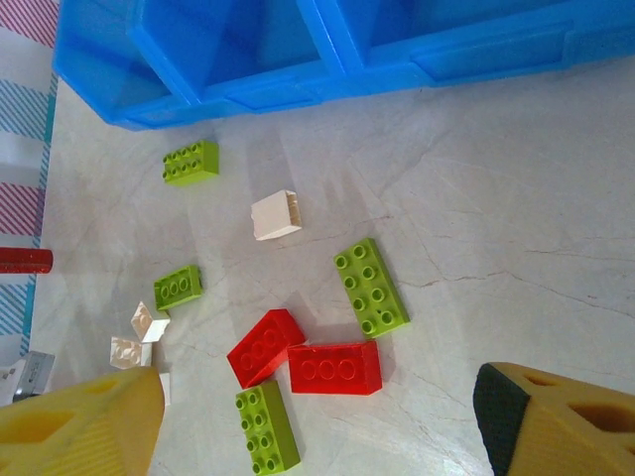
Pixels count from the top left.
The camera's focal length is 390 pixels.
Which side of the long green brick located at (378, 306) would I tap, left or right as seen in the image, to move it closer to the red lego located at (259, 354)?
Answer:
Right
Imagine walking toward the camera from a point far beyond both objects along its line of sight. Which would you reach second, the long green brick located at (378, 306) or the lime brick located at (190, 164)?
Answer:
The long green brick
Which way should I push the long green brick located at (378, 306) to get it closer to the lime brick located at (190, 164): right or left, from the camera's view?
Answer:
Left
